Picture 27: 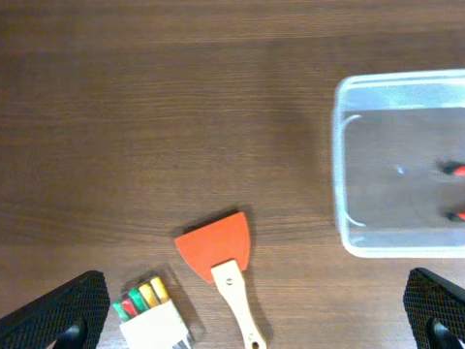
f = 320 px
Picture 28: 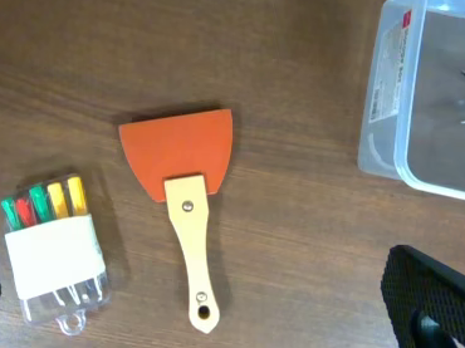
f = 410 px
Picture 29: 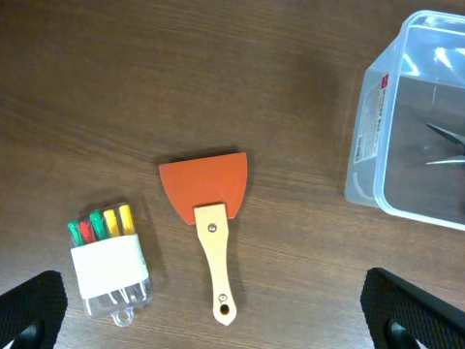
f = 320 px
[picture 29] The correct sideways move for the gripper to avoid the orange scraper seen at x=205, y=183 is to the right.
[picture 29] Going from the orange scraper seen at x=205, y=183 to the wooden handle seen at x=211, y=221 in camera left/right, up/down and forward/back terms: 0.7 cm to the right, 4.2 cm down and 0.7 cm back.
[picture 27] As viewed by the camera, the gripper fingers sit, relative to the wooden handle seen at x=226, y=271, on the right.
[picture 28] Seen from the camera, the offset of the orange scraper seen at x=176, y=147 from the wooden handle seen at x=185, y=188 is 0.8 cm to the left, 3.5 cm up and 0.7 cm forward.
